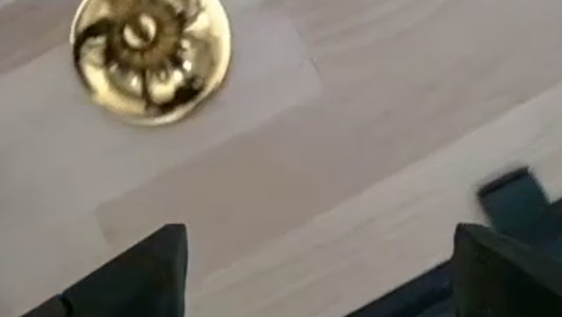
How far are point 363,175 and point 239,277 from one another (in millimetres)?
71

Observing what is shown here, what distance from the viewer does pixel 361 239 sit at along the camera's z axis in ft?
0.80

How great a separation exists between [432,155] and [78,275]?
0.17 meters

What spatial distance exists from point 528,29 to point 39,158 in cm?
22.5

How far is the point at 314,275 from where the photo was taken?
0.24 m

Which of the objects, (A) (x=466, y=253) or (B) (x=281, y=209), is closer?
(A) (x=466, y=253)

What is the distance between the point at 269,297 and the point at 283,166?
58mm

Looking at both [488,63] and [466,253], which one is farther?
[488,63]

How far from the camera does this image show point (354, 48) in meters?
0.24

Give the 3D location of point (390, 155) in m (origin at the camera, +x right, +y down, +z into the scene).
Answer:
(0.048, -0.002, 0.245)

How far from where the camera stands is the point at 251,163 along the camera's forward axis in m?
0.24

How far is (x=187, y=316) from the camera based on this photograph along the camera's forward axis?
0.792 feet

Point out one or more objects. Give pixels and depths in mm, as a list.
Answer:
- candlestick (148, 41): 234 mm

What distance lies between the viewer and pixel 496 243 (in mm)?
93

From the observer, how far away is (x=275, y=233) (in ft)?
0.80

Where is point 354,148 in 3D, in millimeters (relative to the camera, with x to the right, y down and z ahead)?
(32, -5, 244)

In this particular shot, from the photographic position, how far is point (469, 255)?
0.10 metres
